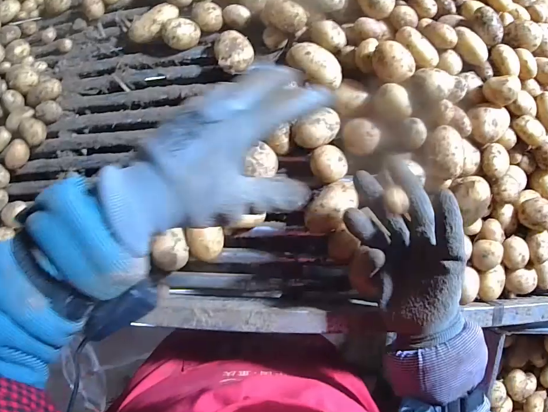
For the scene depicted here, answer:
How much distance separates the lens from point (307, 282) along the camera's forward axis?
1.390 ft

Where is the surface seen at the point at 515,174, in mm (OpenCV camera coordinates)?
(332, -51, 414)

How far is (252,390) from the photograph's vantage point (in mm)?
245

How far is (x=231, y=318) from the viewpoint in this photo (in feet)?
1.198

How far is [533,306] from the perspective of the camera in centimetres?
37.7

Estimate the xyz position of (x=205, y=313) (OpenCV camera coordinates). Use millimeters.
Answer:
(-72, 113, 365)

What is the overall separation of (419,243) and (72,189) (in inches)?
12.00

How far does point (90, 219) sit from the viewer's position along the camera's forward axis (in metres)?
0.203

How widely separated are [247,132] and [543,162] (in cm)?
42.0

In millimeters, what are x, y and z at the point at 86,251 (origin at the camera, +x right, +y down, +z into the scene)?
(-112, 26, 195)

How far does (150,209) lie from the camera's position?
22.7cm

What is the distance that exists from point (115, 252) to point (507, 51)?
1.618 feet

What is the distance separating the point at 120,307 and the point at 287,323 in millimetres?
178

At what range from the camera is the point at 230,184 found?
24.6 cm

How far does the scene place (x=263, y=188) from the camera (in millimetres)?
263

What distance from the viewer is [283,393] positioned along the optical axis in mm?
251
